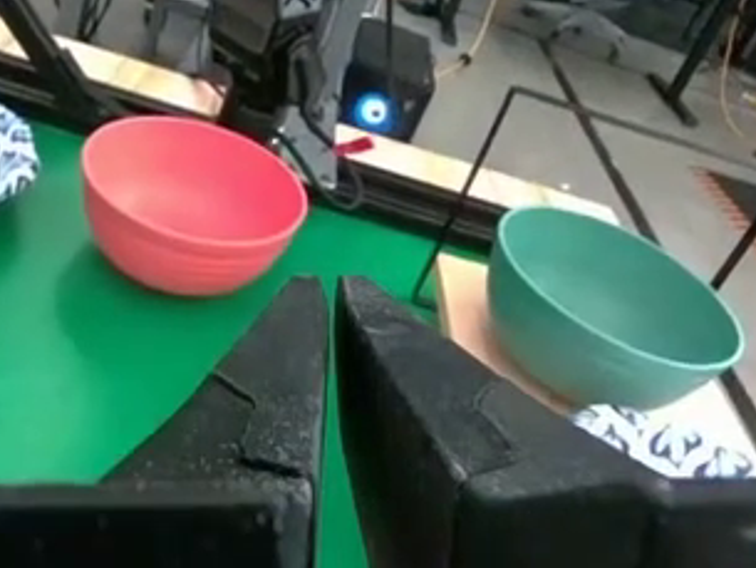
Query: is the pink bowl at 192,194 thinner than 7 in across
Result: yes
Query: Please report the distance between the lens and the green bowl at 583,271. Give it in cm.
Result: around 53.3 cm
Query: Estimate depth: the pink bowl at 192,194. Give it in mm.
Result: around 586 mm
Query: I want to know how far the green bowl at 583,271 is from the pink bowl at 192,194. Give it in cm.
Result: around 27.4 cm
